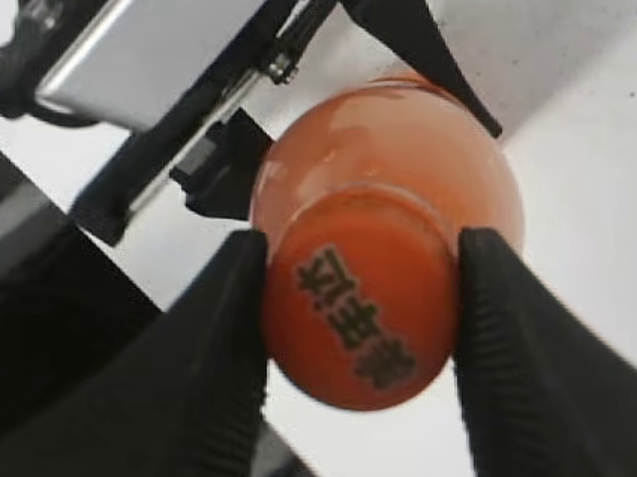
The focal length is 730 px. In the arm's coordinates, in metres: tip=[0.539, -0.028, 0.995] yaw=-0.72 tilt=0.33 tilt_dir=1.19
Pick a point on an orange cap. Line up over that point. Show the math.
Orange cap: pixel (364, 315)
Spot straight below the gripper: (365, 287)
Gap right in the image ≈ 0.002 m
Gap up in the image ≈ 0.001 m
Image right, in the arm's axes = (cos(yaw), sin(yaw)) = (cos(-0.72), sin(-0.72)) = (0.752, -0.659)
Image up, in the arm's axes = (-sin(yaw), cos(yaw)) = (0.659, 0.752)
Move = gap right · image right + gap up · image up = 0.002 · (0.752, -0.659) + 0.001 · (0.659, 0.752) = (0.002, -0.001) m
Goal = tip + move = (0.539, -0.028) + (0.002, -0.001) = (0.541, -0.029) m
Length of the move = √(0.002² + (-0.001)²) = 0.002 m
Lined up to begin with (within 0.02 m)? 0.002 < 0.02, so yes
